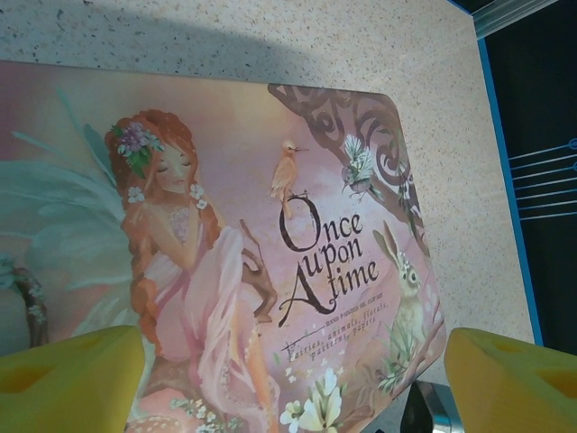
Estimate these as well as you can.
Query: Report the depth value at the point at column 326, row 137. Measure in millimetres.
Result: 189 millimetres.
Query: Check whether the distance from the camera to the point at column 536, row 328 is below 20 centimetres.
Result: No.
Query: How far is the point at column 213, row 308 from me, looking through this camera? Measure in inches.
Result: 5.3 inches.
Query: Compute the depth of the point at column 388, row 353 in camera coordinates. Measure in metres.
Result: 0.198 metres.
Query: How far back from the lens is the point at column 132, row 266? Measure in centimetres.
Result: 11.8 centimetres.
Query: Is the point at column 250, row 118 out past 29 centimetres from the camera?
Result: No.
